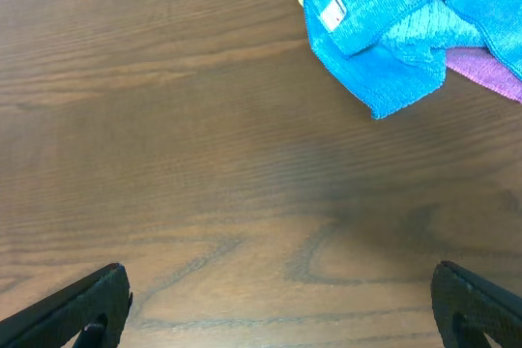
the cloth near <473, 62> lateral displacement	176 millimetres to the right
the cloth near <473, 62> z-depth	279 millimetres
